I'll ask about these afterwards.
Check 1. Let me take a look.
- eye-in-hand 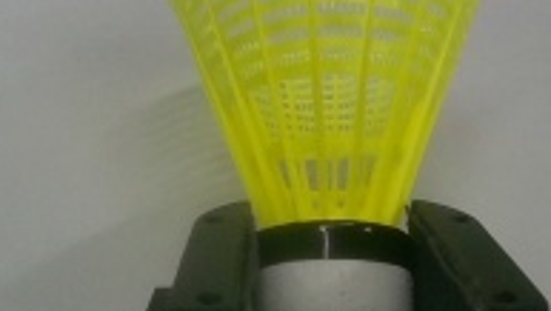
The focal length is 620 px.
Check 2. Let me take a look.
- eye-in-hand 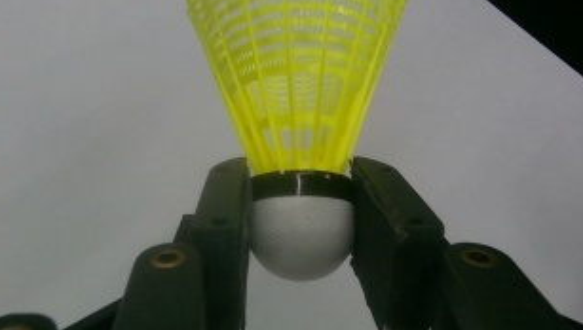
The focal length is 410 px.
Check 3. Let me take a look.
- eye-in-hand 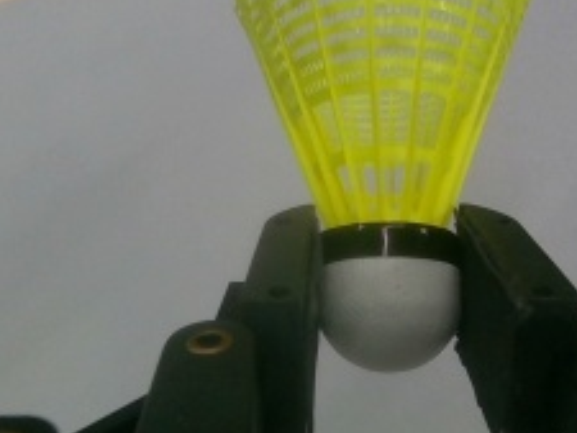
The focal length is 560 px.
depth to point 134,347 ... 24cm
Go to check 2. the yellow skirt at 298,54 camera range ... 8cm
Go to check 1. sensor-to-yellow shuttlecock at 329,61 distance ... 9cm
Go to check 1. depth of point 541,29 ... 19cm
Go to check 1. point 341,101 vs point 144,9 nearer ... Point 341,101
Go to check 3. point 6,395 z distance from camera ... 22cm
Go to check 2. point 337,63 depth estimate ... 9cm
